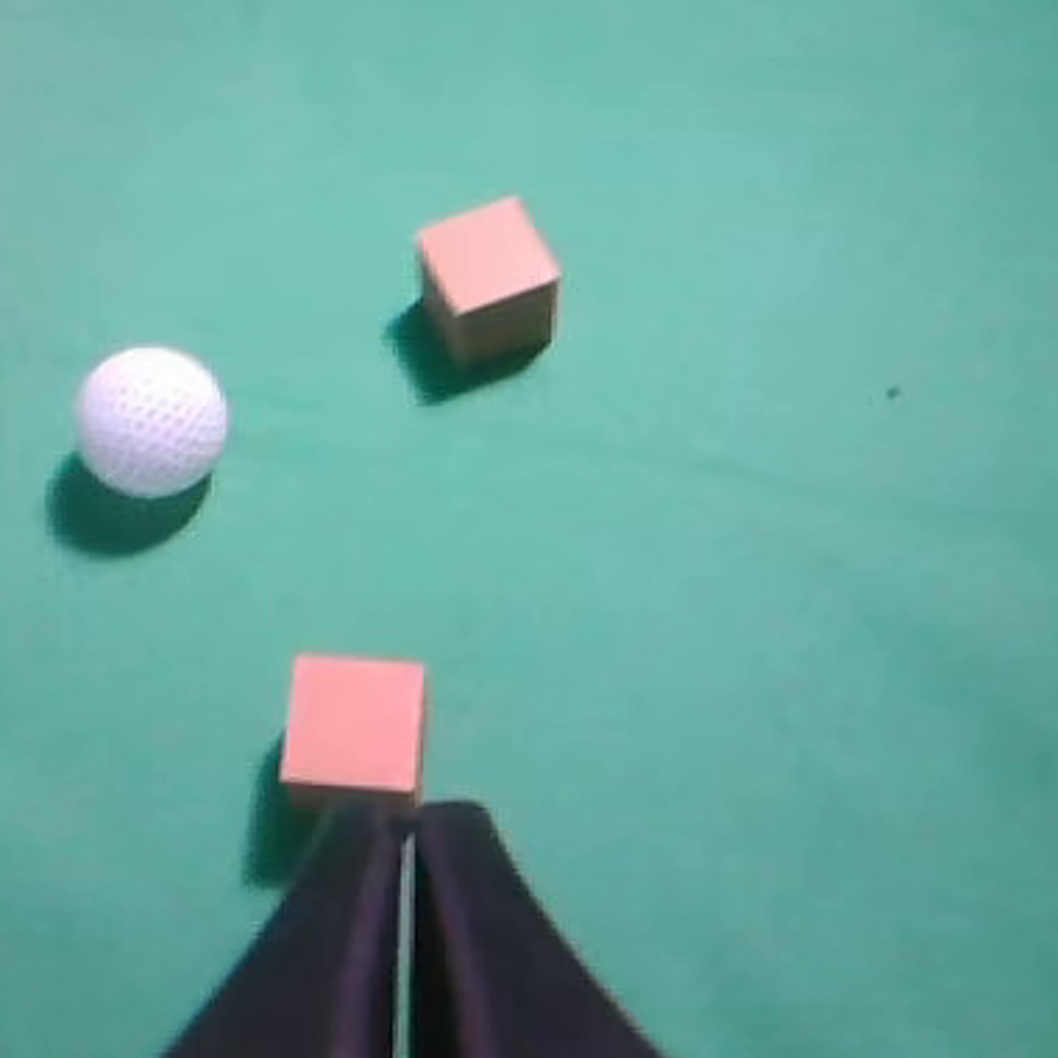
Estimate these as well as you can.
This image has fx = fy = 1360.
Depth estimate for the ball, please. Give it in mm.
Approximately 344 millimetres.

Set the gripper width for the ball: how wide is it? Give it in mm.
Approximately 39 millimetres.

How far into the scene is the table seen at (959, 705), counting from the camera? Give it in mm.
Approximately 338 millimetres.

